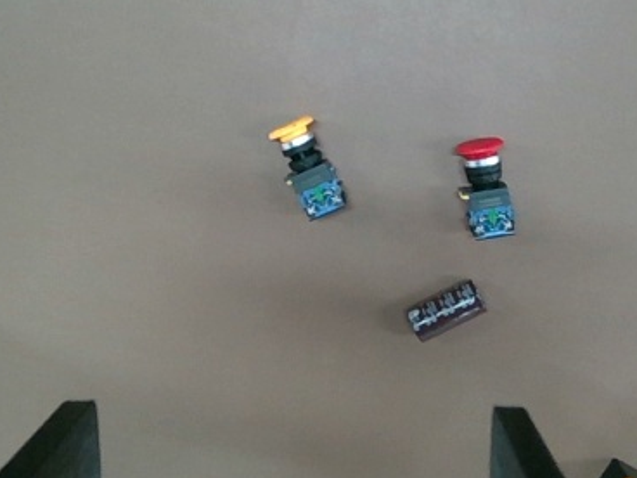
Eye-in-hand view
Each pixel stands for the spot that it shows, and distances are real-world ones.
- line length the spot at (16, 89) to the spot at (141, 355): 25.9 cm
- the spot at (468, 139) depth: 54.8 cm
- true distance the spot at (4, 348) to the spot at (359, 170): 36.6 cm
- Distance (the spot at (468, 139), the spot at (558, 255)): 12.5 cm
